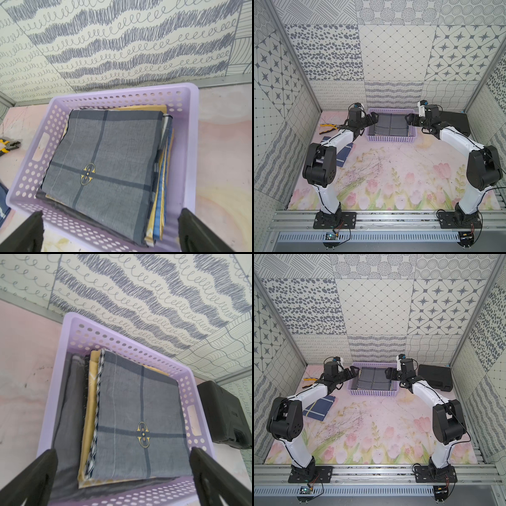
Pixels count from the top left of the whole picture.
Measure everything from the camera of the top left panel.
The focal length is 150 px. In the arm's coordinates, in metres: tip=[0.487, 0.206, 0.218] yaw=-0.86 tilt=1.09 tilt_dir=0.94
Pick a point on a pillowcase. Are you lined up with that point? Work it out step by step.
Pillowcase: at (105, 168)
Going straight down, the gripper lands at: (153, 229)
Error right in the image ~ -0.071 m
Error up in the image ~ 0.090 m
Image right, in the arm's axes = (cos(yaw), sin(yaw)) = (cos(-0.86), sin(-0.86)) = (0.652, -0.758)
Image up, in the arm's axes = (-sin(yaw), cos(yaw)) = (0.758, 0.652)
Move = error right * image right + error up * image up = -0.071 * (0.652, -0.758) + 0.090 * (0.758, 0.652) = (0.022, 0.112) m
Target = tip + move = (0.487, 0.206) + (0.022, 0.112) = (0.509, 0.318) m
Length of the move = sqrt(0.022**2 + 0.112**2) = 0.114 m
Lined up (within 0.02 m)? 0.114 >= 0.02, so no
